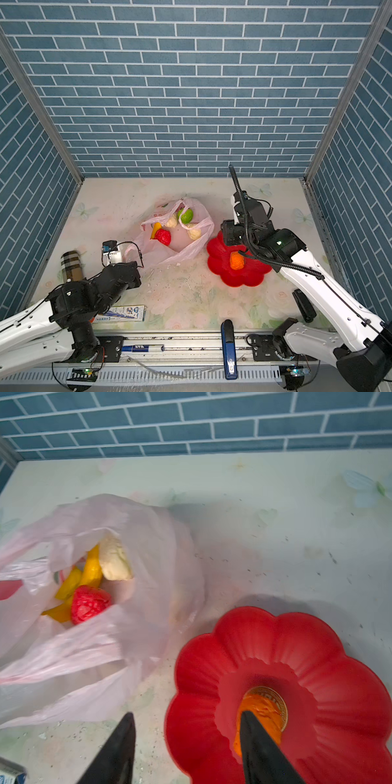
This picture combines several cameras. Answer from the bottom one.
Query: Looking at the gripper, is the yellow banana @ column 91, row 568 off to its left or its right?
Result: Left
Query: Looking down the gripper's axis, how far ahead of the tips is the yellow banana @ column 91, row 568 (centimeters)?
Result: 31.2 centimeters
